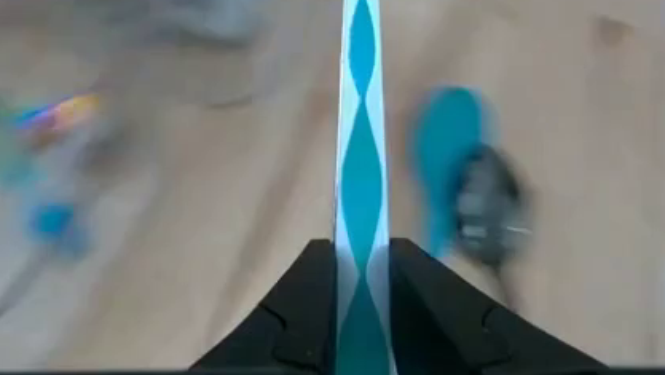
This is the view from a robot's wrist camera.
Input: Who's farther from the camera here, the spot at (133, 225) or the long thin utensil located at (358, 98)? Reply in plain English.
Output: Of the spot at (133, 225) and the long thin utensil located at (358, 98), the one farther from the camera is the spot at (133, 225).
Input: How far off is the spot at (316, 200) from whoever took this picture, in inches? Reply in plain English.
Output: The depth of the spot at (316, 200) is 9.6 in.
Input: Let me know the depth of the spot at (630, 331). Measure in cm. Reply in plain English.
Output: In this image, the depth of the spot at (630, 331) is roughly 23.7 cm.
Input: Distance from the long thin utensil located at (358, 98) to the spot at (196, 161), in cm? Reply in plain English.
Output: distance from the spot at (196, 161) to the long thin utensil located at (358, 98) is roughly 15.0 cm
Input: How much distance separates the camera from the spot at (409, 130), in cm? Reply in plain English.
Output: In camera coordinates, the spot at (409, 130) has a depth of 26.5 cm.
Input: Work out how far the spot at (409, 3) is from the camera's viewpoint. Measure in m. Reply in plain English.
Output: From the viewpoint of this photo, the spot at (409, 3) is 0.301 m away.
